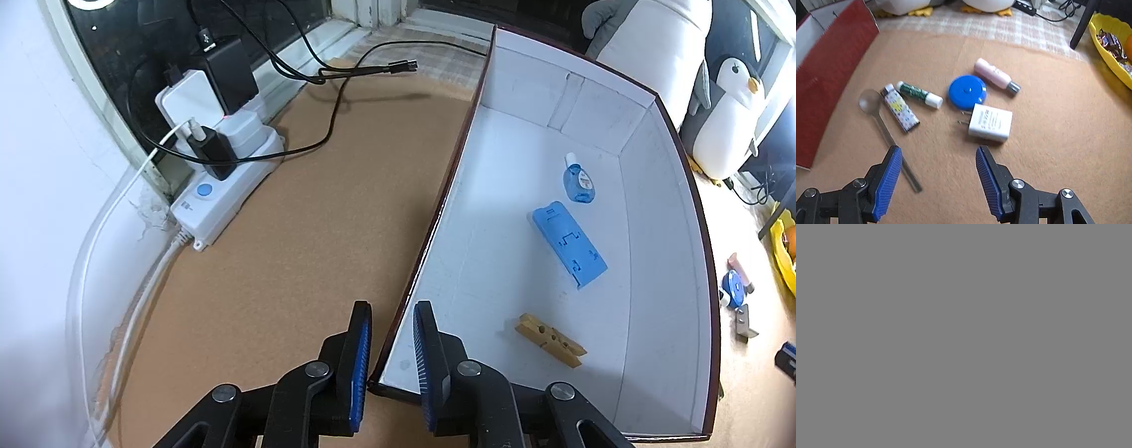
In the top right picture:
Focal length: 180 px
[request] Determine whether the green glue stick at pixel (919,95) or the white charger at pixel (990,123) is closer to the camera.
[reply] The white charger sits closer.
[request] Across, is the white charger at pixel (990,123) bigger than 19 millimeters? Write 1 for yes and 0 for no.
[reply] 1
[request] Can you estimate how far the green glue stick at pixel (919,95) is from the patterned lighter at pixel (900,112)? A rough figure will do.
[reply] That's roughly 35 millimeters.
